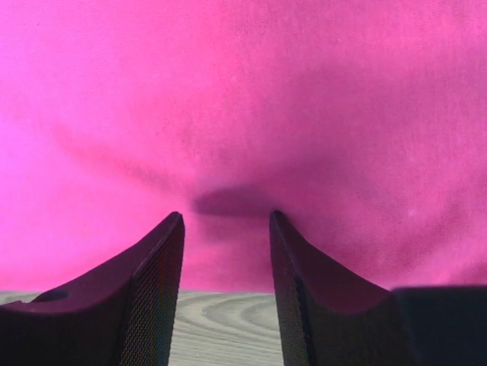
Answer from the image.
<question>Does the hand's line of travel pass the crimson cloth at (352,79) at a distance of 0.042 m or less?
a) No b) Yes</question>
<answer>a</answer>
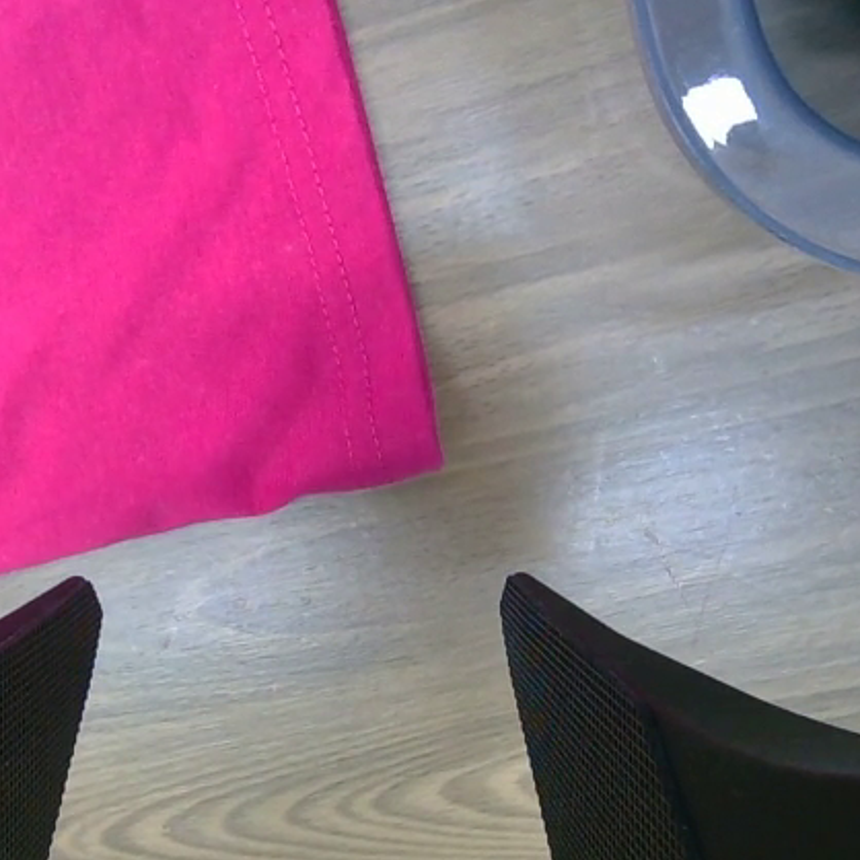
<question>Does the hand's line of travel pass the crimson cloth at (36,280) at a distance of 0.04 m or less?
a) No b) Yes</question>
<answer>a</answer>
